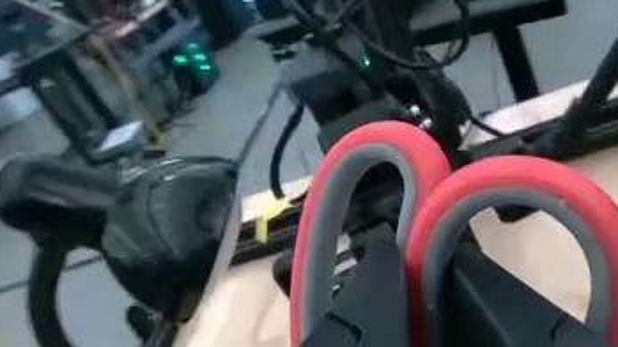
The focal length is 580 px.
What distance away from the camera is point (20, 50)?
426.0cm

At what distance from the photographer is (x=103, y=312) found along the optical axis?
2.78m

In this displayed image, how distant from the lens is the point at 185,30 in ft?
16.92

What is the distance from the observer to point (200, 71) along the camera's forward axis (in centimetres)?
523.7

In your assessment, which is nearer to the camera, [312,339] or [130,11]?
[312,339]

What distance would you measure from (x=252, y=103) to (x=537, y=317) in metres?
4.14

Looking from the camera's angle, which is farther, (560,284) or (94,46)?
(94,46)

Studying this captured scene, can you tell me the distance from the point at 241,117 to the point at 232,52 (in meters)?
1.80

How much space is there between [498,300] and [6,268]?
4.27 m

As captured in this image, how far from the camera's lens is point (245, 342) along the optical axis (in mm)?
639

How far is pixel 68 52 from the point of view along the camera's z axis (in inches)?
175.08

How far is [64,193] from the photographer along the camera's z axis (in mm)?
396

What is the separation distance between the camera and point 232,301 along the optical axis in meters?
0.71

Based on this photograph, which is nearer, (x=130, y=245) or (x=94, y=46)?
(x=130, y=245)

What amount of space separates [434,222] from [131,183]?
350mm

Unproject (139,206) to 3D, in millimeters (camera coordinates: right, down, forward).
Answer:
(-115, 22, 409)

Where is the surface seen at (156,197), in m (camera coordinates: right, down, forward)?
(-0.103, 0.016, 0.407)

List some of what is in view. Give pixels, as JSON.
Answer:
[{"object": "red handles", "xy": [369, 185]}]
